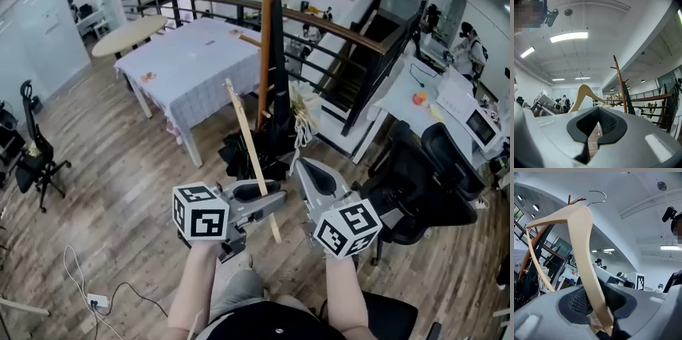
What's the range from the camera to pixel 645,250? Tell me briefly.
2.6 metres.
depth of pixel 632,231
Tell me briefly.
The camera is 2.3 metres from pixel 632,231.
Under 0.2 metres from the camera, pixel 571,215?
Yes.
